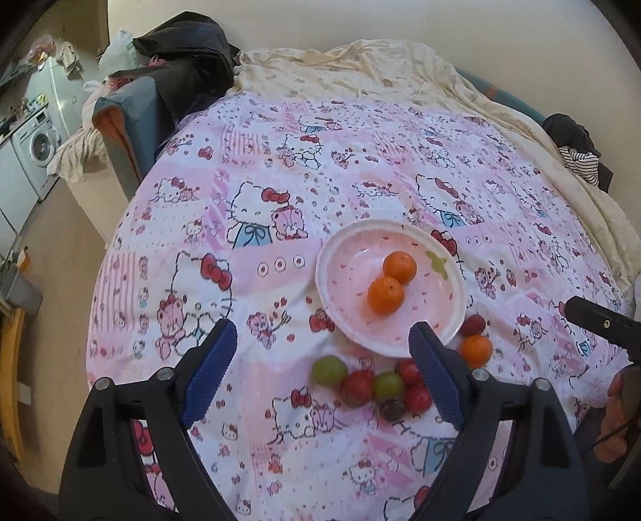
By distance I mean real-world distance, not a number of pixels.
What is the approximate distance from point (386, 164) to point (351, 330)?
13.91 inches

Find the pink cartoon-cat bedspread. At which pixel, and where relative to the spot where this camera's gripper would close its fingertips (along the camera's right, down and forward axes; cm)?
[281, 168], offset (-7.2, -19.0, 28.2)

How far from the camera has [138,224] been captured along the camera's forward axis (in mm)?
269

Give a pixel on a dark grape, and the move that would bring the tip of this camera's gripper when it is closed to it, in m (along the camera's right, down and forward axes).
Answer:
[393,409], offset (0.071, 0.117, 0.075)

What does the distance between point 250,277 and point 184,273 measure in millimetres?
82

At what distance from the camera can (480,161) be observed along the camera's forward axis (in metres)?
0.529

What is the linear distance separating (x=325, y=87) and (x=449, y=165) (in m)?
0.629

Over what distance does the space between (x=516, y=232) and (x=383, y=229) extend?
11.30 inches

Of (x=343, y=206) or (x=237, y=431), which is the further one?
(x=343, y=206)

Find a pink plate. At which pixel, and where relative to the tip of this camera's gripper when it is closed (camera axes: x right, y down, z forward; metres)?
[341, 305], offset (0.022, 0.020, 0.149)

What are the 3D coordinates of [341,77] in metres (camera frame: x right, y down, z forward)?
(0.090, -0.837, 0.928)

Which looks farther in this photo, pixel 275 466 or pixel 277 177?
pixel 277 177

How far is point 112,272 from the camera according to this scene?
232 millimetres

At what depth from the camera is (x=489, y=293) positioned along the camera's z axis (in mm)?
306

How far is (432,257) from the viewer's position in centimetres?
33.2

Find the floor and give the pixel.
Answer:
(56, 257)

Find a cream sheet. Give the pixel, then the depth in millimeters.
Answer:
(361,68), 1011 millimeters

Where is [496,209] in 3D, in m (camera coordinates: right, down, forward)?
(0.358, -0.098, 0.407)

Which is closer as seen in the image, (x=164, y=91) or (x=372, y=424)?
(x=372, y=424)

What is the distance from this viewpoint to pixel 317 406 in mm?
208

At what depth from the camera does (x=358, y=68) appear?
3.340 ft

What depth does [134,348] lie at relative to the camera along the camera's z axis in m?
0.198
